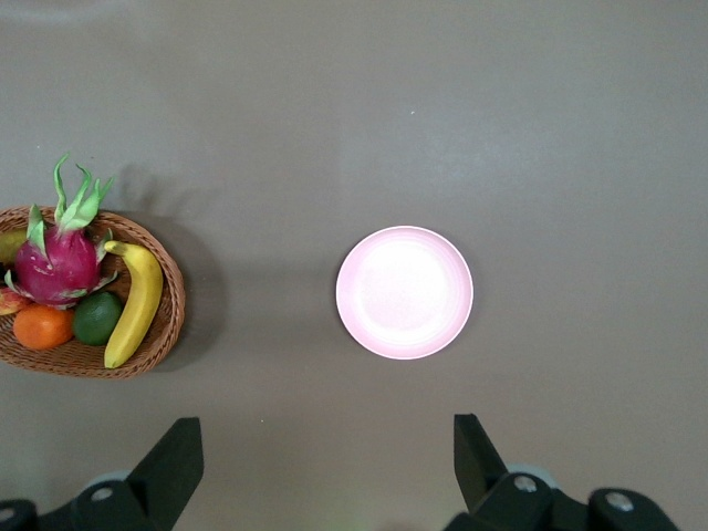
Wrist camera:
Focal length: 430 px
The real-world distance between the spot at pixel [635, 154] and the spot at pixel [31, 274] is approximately 32.3 inches.
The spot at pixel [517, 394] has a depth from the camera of 25.6 inches.
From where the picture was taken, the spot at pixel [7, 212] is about 23.3 inches away.
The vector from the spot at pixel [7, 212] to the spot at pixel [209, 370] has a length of 14.2 inches.
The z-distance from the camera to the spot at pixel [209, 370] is 26.7 inches.
